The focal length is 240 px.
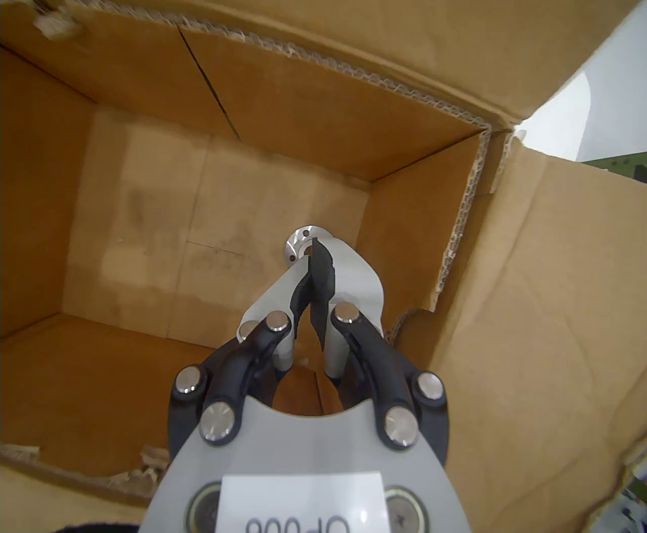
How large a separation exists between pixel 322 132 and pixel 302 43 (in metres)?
0.07

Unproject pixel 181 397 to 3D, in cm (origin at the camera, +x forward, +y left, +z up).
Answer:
(6.5, 3.7, -3.9)

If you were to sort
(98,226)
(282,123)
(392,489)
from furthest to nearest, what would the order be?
(98,226)
(282,123)
(392,489)

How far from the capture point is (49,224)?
20.7 centimetres

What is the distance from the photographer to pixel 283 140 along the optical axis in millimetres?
198

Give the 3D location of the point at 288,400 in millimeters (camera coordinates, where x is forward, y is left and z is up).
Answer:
(225, 24, -134)

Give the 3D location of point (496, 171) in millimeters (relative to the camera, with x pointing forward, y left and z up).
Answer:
(107, -84, 39)

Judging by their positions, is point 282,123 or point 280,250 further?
point 280,250

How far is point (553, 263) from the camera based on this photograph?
0.333ft

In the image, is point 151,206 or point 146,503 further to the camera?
point 151,206

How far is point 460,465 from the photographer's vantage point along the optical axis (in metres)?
0.12

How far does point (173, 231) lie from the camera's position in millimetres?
245

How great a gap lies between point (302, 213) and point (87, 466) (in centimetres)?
23.9

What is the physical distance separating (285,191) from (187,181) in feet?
0.32

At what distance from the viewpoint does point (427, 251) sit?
0.13 m

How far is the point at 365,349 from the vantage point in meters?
0.08

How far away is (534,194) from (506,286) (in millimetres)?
44

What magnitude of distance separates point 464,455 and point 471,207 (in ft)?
0.41

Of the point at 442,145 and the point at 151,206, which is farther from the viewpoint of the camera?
the point at 151,206

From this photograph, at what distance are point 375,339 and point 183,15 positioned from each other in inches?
5.65

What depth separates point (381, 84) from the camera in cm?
9.9

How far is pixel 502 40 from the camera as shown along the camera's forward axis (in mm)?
77

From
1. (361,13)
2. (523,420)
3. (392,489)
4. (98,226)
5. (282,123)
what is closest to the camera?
(392,489)
